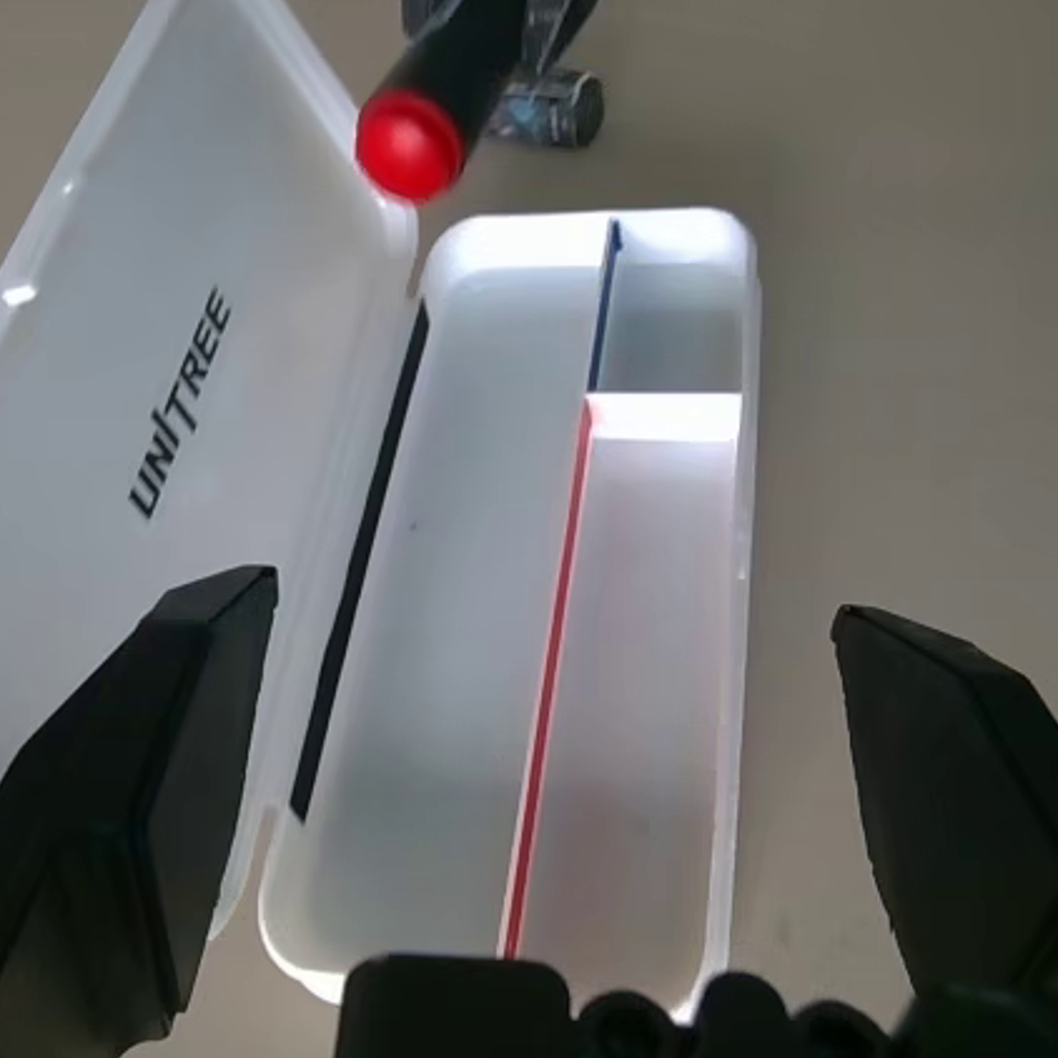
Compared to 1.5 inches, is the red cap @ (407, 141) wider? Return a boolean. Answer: false
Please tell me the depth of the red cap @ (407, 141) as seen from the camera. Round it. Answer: Depth: 7 inches.
